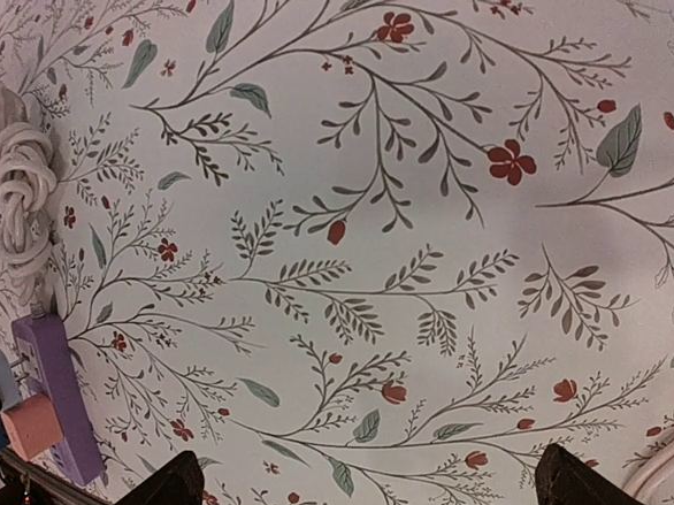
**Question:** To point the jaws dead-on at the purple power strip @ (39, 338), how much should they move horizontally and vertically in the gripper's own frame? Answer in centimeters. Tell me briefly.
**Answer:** You'd move 25.1 centimeters to the left and 5.4 centimeters down.

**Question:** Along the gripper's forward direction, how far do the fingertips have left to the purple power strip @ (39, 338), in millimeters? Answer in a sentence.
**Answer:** Measured along the approach axis, the fingertips are short of the purple power strip @ (39, 338) by 125 millimeters.

